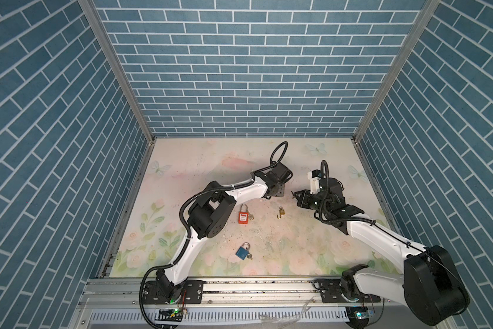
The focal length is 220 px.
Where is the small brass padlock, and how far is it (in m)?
(282, 211), 0.942 m
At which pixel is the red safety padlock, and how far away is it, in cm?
(243, 216), 91.7 cm
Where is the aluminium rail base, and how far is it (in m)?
(104, 304), 0.732 m
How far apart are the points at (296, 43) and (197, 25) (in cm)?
39.3
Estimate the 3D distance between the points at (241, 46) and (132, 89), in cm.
55.8
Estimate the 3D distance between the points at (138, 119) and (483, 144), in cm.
135.3
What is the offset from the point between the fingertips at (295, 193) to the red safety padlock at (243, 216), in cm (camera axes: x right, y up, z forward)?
-21.0, -10.1, 3.5
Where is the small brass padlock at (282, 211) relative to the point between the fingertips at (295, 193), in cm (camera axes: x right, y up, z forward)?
-4.4, -8.8, 6.0
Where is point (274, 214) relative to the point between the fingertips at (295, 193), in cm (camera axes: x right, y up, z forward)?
-7.6, -10.1, 5.9
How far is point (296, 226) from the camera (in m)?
0.909
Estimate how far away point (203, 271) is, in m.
0.799
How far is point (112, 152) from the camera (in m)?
0.930
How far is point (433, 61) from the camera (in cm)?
77.1
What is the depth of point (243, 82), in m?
1.007
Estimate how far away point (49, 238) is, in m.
0.619
